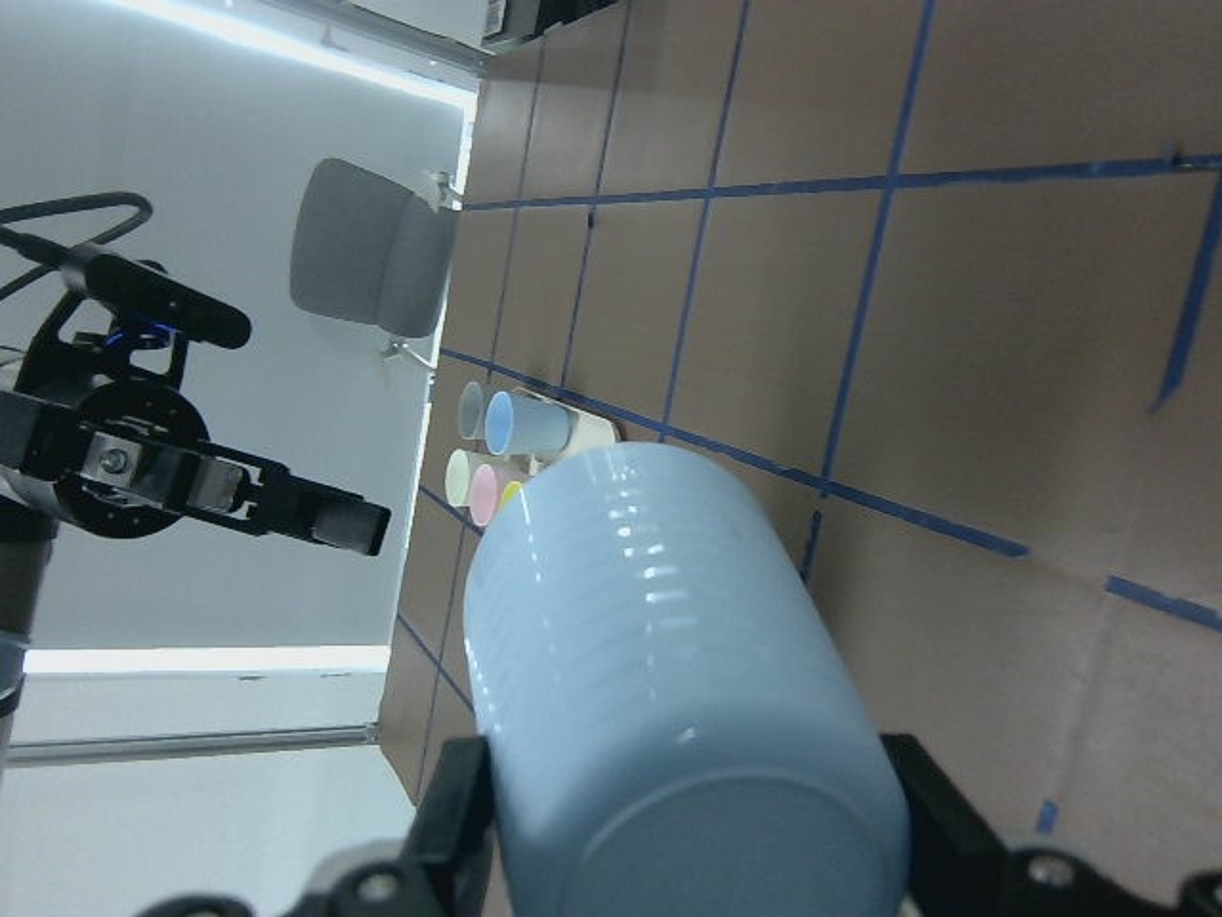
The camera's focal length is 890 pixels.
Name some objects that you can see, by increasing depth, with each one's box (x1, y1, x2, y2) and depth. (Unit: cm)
- white cup rack: [512, 386, 619, 476], 103.9 cm
- pink cup: [470, 464, 527, 527], 106.9 cm
- gray plastic chair: [290, 159, 458, 338], 233.5 cm

